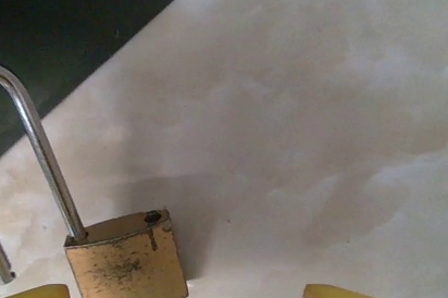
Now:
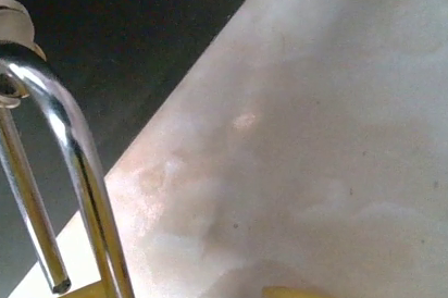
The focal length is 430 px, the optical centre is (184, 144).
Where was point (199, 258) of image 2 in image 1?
[16, 251]
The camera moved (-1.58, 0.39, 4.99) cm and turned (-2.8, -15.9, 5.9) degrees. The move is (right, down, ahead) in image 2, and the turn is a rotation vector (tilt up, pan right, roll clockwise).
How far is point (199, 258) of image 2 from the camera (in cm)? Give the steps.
In image 1: (16, 251)
Lens distortion: small
Corrected for the turn = (16, 251) rotated by (2.8, 15.9, -5.9) degrees = (154, 233)
Parallax in x = 154 - 199 = -45 px
Pixels from centre = 154 - 184 = -30 px
Depth = (focal length * move right - pixels from centre * move ahead) / parallax = (430 * (-1.58) - (-30) * 4.99) / (-45) = (-679.4 - (-149.7)) / (-45) = -529.7 / (-45) = 11.8 cm
